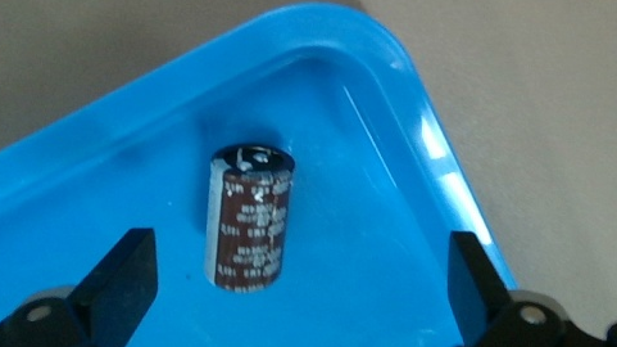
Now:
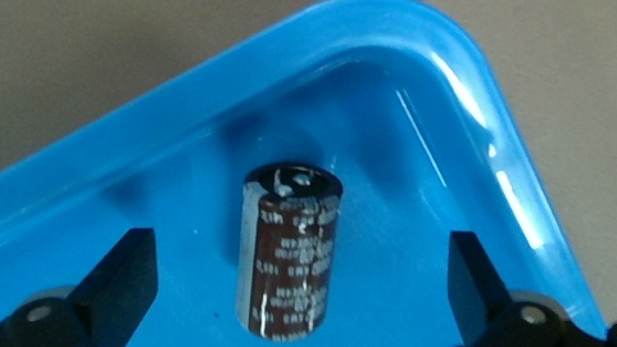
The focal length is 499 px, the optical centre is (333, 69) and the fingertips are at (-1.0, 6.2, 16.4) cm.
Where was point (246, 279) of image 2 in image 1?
[213, 240]
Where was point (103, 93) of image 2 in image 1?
[91, 82]
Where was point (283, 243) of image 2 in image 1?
[244, 209]
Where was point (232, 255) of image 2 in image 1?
[201, 220]
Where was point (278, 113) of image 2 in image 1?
[242, 100]
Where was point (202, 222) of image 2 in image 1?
[175, 194]
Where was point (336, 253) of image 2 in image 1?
[289, 219]
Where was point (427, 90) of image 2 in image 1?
[367, 86]
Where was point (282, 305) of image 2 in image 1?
[243, 261]
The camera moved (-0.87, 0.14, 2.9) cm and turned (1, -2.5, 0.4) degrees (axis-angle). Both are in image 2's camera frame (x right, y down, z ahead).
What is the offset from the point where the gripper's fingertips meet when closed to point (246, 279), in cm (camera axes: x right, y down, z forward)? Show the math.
Same point in image 1: (213, 240)
Lens distortion: small
With the camera's turn undone = (213, 240) rotated by (-1, 2.5, -0.4) degrees = (236, 249)
Disparity in y = 249 − 279 = -30 px
Pixels from centre = 249 − 69 = 180 px
Depth = (focal length × move down − pixels from centre × move ahead) ÷ disparity = (499 × 0.14 − 180 × 2.9) ÷ (-30) = (69.86 − 522) ÷ (-30) = -452.14 ÷ (-30) = 15.1 cm
Right of the camera = (x − centre x) × depth ÷ focal length = (246 − 333) × 15.1 ÷ 499 = -2.6 cm
Down from the camera = (y − centre y) × depth ÷ focal length = (279 − 69) × 15.1 ÷ 499 = 6.4 cm
Offset = (right, down, depth) − fingertips = (-2.6, 6.4, 15.1) − (-1.0, 6.2, 16.4) = (-1.6, 0.2, -1.3) cm
Would closing now pinch that exact spot? yes
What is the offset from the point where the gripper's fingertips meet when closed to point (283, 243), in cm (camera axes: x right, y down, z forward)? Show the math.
Same point in image 1: (244, 209)
Lens distortion: small
With the camera's turn undone = (244, 209) rotated by (-1, 2.5, -0.4) degrees = (267, 218)
Disparity in y = 218 − 243 = -25 px
Pixels from centre = 218 − 69 = 149 px
Depth = (focal length × move down − pixels from centre × move ahead) ÷ disparity = (499 × 0.14 − 149 × 2.9) ÷ (-25) = (69.86 − 432.1) ÷ (-25) = -362.24 ÷ (-25) = 14.5 cm
Right of the camera = (x − centre x) × depth ÷ focal length = (283 − 333) × 14.5 ÷ 499 = -1.5 cm
Down from the camera = (y − centre y) × depth ÷ focal length = (243 − 69) × 14.5 ÷ 499 = 5.1 cm
Offset = (right, down, depth) − fingertips = (-1.5, 5.1, 14.5) − (-1.0, 6.2, 16.4) = (-0.5, -1.1, -1.9) cm
Would closing now pinch that exact spot? maybe
